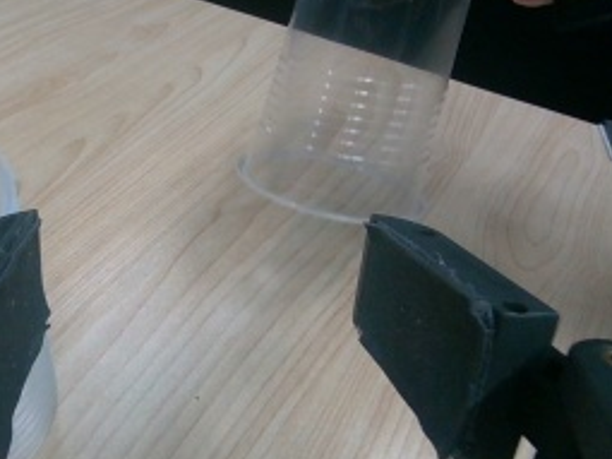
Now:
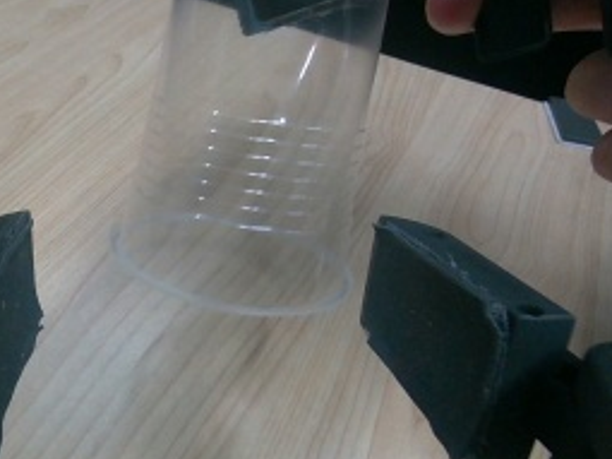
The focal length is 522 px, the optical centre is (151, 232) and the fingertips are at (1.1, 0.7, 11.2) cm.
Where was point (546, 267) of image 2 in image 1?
[597, 269]
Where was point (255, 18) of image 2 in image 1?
[370, 2]
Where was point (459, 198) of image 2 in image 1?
[516, 204]
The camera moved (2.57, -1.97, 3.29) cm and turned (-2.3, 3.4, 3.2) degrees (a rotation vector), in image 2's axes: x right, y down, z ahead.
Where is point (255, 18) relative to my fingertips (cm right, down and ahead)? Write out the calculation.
Match in image 1: (370, 2)
Lens distortion: small
Without the rotation = (370, 2) rotated by (2.3, -3.4, -3.2) degrees = (325, -29)
Shift in x = 325 - 255 = 70 px
Pixels from centre = 325 - 151 = 174 px
Depth = (focal length × move right - pixels from centre × move ahead) / shift = (522 × 2.57 - 174 × 3.29) / 70 = (1341.54 - 572.46) / 70 = 769.08 / 70 = 11.0 cm
Right of the camera = (x - centre x) × depth / focal length = (255 - 151) × 11.0 / 522 = 2.2 cm
Down from the camera = (y - centre y) × depth / focal length = (18 - 232) × 11.0 / 522 = -4.5 cm
From the fingertips = (right, down, depth) - fingertips = (2.2, -4.5, 11.0) - (1.1, 0.7, 11.2) = (1.1, -5.2, -0.2) cm
Between the fingers? no
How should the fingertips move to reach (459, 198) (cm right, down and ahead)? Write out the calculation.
Match in image 1: (516, 204)
Lens distortion: small
Without the rotation = (516, 204) rotated by (2.3, -3.4, -3.2) degrees = (470, 166)
Shift in y = 166 - 198 = -32 px
Pixels from centre = 166 - 232 = -66 px
Depth = (focal length × move down - pixels from centre × move ahead) / shift = (522 × (-1.97) - (-66) × 3.29) / (-32) = (-1028.34 - (-217.14)) / (-32) = -811.2 / (-32) = 25.4 cm
Right of the camera = (x - centre x) × depth / focal length = (459 - 151) × 25.4 / 522 = 15.0 cm
Down from the camera = (y - centre y) × depth / focal length = (198 - 232) × 25.4 / 522 = -1.7 cm
From the fingertips = (right, down, depth) - fingertips = (15.0, -1.7, 25.4) - (1.1, 0.7, 11.2) = (13.9, -2.4, 14.2) cm
Between the fingers? no
